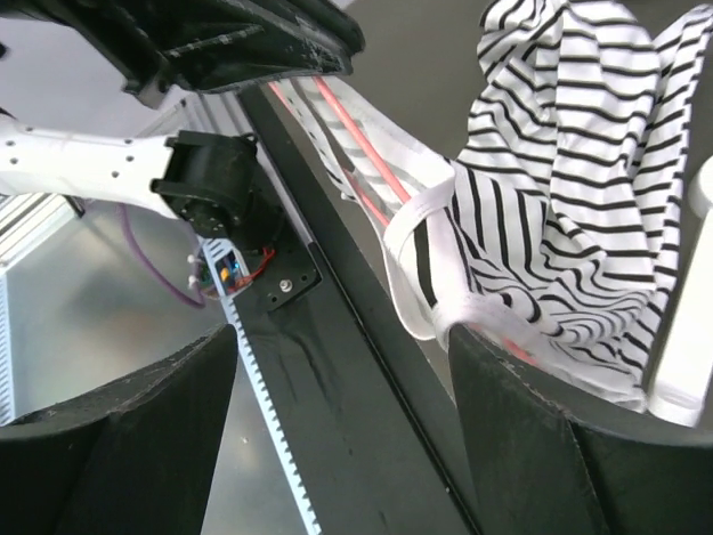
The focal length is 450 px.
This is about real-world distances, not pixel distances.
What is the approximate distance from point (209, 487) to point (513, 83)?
0.42m

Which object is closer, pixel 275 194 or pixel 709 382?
pixel 709 382

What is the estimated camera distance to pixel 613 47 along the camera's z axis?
1.140 feet

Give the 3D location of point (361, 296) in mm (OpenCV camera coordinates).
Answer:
(5, 29, 456)

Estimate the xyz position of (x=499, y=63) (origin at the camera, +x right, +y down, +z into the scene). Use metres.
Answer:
(0.141, -0.202, 0.442)

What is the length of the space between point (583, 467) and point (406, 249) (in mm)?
111

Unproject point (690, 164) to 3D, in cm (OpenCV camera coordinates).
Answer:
(27.7, -8.5, 36.9)

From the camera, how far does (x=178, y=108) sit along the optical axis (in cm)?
68.1

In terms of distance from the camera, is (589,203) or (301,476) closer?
(589,203)

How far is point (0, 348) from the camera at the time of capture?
63.6cm

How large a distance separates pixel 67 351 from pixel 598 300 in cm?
62.2

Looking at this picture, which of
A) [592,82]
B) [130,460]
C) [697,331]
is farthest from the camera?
[592,82]

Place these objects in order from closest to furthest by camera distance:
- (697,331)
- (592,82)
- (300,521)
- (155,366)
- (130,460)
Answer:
(130,460) < (155,366) < (697,331) < (592,82) < (300,521)

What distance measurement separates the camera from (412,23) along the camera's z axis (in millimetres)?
548

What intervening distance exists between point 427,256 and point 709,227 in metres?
0.29

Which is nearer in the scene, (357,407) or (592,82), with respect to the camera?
(592,82)

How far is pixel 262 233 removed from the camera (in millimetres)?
477

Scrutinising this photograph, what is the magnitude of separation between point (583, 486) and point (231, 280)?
0.48 meters

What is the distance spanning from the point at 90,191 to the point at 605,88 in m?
0.46

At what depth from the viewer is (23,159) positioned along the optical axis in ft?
1.32

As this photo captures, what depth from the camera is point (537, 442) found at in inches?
3.14

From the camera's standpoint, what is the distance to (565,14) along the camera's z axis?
13.62 inches

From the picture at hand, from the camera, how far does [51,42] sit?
0.56 m
